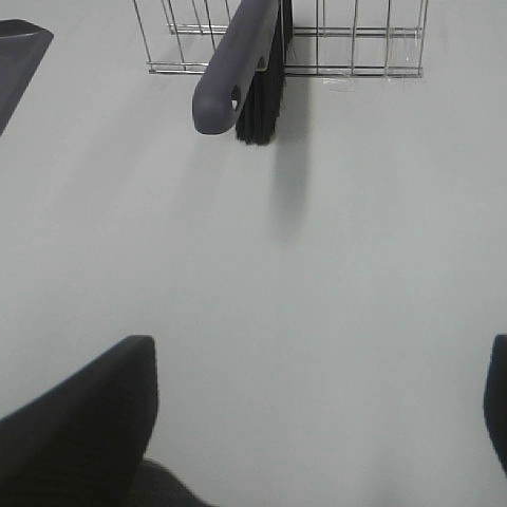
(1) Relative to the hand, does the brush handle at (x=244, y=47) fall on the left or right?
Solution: left
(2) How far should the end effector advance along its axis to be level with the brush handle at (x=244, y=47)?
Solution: 29.9 cm
